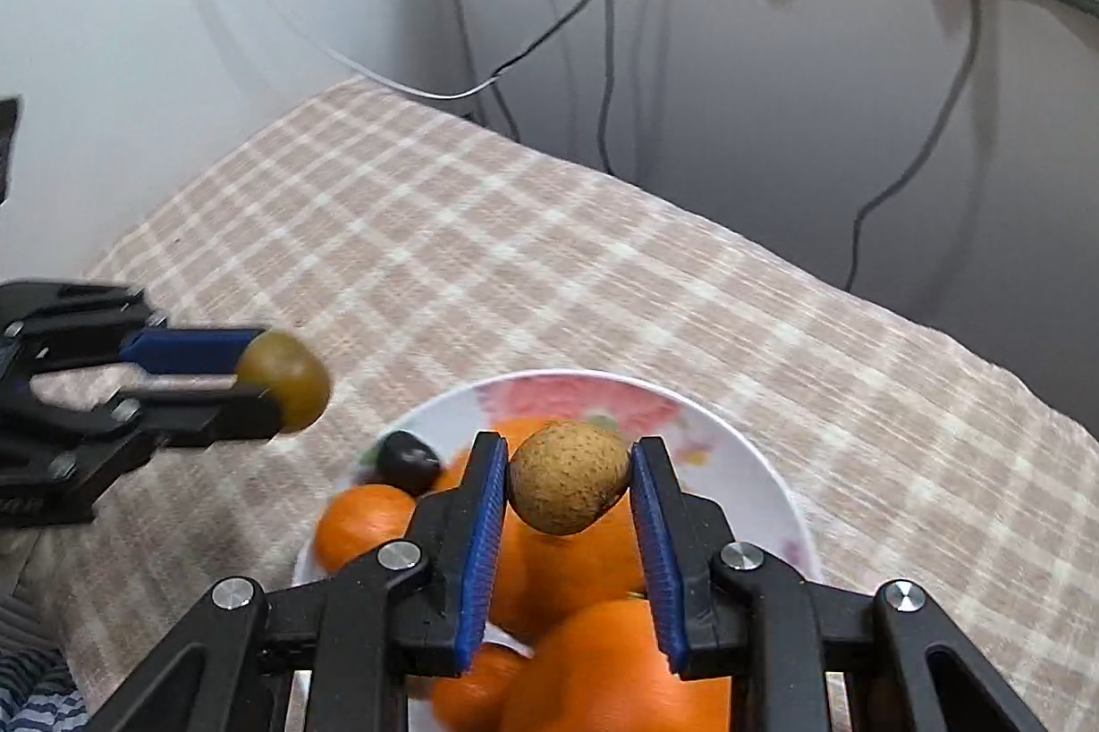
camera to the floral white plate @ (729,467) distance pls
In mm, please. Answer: The floral white plate @ (729,467) sits about 184 millimetres away.
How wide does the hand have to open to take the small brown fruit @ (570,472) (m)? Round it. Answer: Best guess: 0.03 metres.
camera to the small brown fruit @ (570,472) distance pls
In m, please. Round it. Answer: I'd estimate 0.11 metres.
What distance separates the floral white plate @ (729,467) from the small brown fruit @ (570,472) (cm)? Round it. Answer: The distance is about 10 centimetres.
